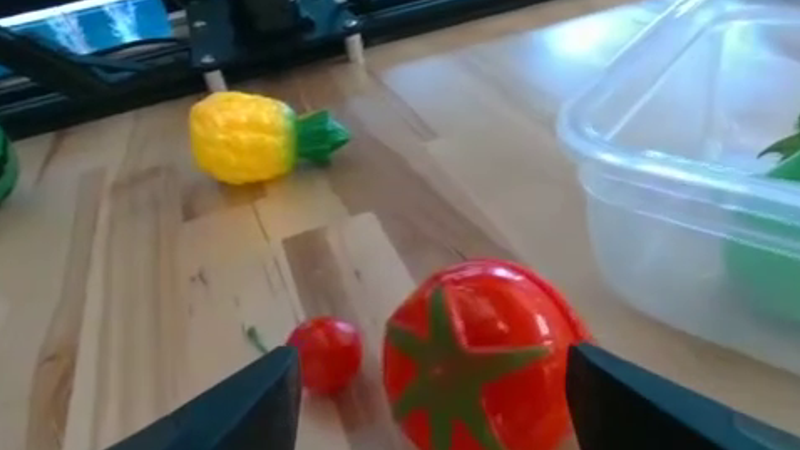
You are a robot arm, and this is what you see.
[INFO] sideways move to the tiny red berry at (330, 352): Left 0.03 metres
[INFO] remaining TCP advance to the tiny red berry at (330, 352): 0.05 metres
